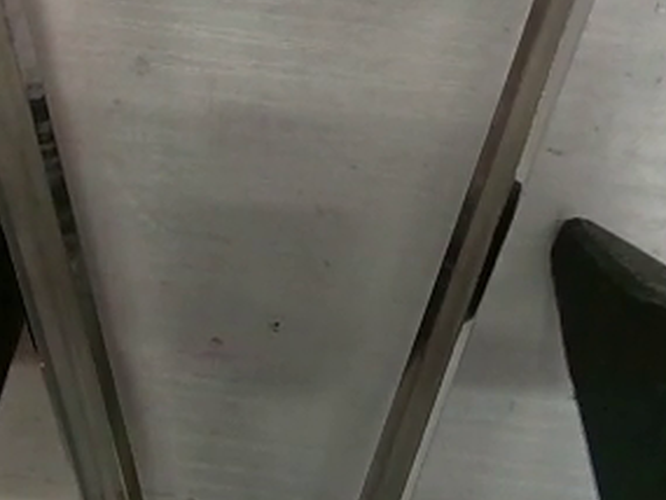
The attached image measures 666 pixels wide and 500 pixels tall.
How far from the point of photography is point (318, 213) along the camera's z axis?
151mm

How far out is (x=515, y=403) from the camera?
6.47 inches

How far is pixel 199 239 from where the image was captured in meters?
0.15

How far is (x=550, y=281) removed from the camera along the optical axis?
15.4 cm

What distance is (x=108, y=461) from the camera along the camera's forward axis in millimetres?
173

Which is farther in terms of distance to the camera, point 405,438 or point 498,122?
point 405,438

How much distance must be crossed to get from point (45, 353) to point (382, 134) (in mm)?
72

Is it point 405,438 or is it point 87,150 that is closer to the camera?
point 87,150

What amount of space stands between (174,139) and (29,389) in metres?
0.06

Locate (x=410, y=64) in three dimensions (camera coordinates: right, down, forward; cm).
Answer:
(1.2, -2.9, 14.0)

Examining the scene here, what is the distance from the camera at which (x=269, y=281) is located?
15.7cm

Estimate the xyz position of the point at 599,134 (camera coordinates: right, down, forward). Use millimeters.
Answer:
(42, -18, 143)

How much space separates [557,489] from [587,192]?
0.189 ft

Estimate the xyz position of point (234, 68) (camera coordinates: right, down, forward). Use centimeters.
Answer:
(-1.5, -2.8, 14.1)

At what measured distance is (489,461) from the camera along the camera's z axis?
17.0 cm

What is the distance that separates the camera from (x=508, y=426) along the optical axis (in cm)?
16.7

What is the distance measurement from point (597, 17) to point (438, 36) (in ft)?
0.08

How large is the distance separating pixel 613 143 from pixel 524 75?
0.02 m

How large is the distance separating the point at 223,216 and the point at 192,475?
0.05 m

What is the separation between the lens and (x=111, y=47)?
141mm

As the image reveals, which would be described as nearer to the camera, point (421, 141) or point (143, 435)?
point (421, 141)
